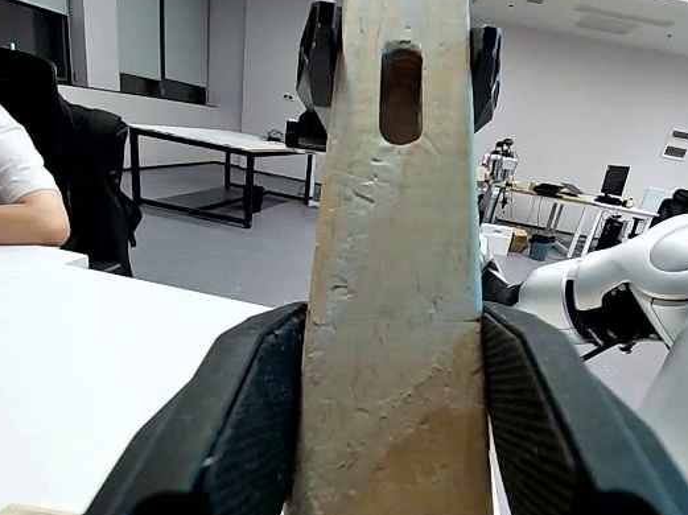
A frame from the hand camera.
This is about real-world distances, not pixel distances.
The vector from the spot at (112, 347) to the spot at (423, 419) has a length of 58.7 cm.
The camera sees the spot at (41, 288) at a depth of 68.4 cm.
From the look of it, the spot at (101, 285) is 72.4 cm from the camera.
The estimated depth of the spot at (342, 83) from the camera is 10.7 cm.
